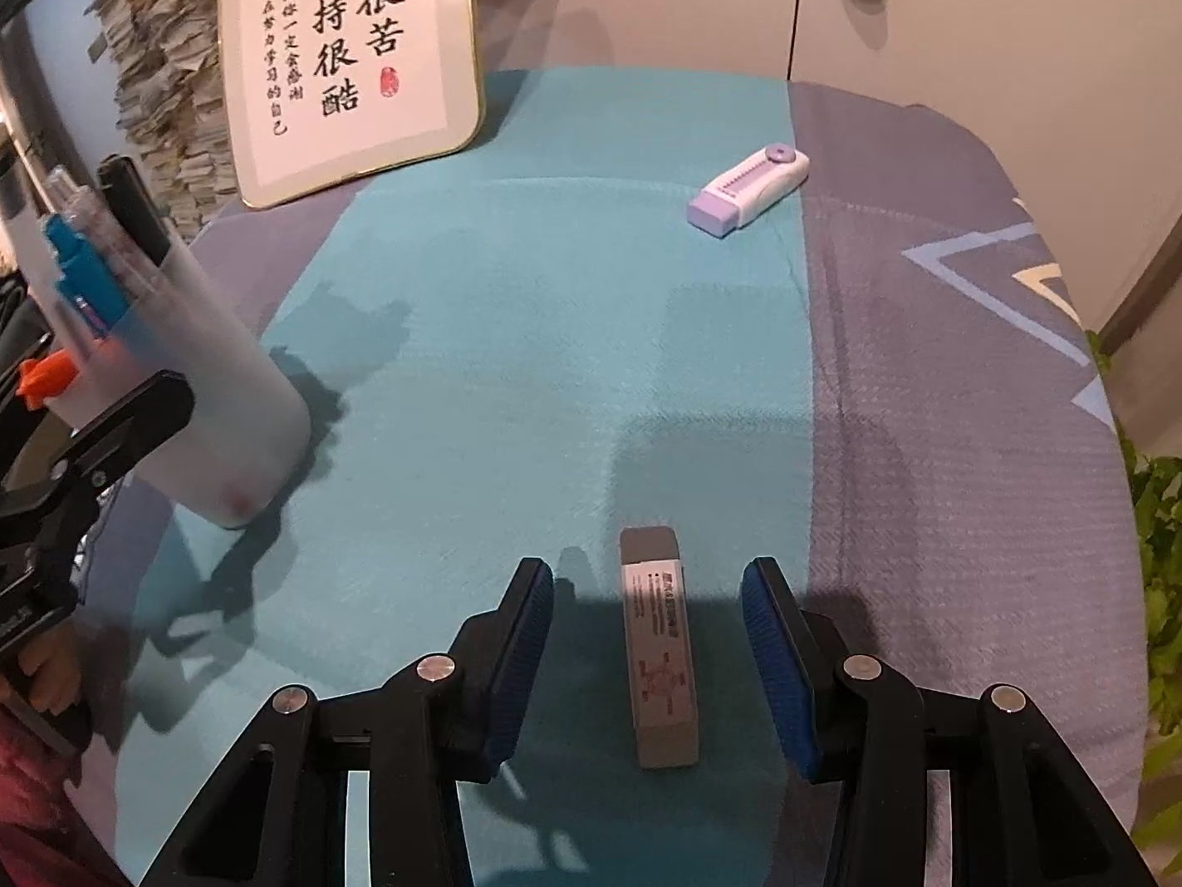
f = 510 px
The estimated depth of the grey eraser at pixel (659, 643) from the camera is 12 centimeters.
